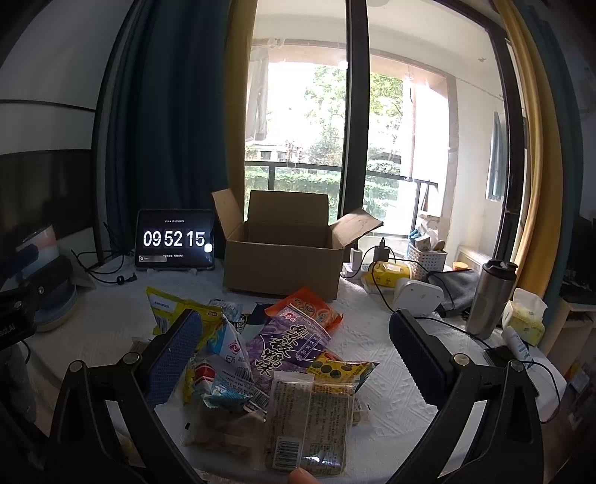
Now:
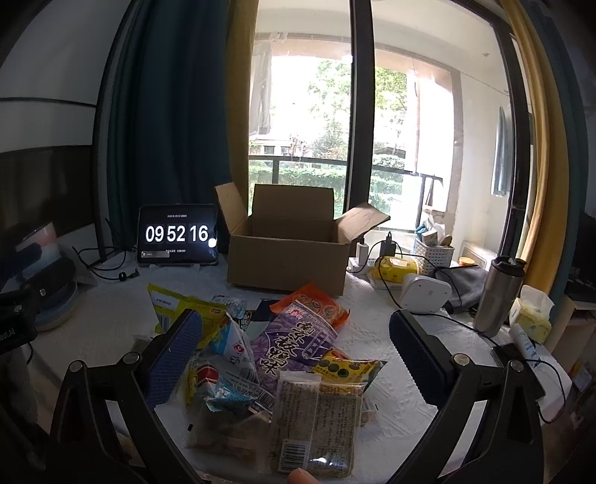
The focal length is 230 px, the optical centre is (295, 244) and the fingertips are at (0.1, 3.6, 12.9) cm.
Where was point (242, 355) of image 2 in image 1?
[238, 355]
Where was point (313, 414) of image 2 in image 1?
[306, 412]
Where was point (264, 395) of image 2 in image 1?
[259, 395]
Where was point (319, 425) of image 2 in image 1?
[312, 423]
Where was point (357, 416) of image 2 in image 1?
[349, 414]
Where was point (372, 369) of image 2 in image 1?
[364, 370]
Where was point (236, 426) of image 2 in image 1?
[232, 423]
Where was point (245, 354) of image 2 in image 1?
[240, 354]
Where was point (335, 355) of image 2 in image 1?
[328, 357]
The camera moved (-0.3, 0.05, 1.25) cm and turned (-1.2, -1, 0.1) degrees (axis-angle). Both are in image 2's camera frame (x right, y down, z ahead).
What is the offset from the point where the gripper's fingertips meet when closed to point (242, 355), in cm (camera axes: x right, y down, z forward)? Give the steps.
In image 1: (238, 355)
Lens distortion: too large to triangulate
Estimated depth ≈ 19.3 cm
Right of the camera ≈ -4.9 cm
Down from the camera ≈ 10.4 cm
Offset = (right, down, depth) − fingertips = (-4.9, 10.4, 19.3) − (0.1, 3.6, 12.9) = (-5.0, 6.8, 6.4) cm
Would the fingertips close on that exact spot? no
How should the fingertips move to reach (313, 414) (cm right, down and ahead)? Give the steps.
In image 1: (306, 412)
Lens distortion: too large to triangulate
Estimated depth ≈ 19.3 cm
Right of the camera ≈ 1.9 cm
Down from the camera ≈ 17.9 cm
Offset = (right, down, depth) − fingertips = (1.9, 17.9, 19.3) − (0.1, 3.6, 12.9) = (1.8, 14.3, 6.4) cm
Would the fingertips close on that exact spot? no
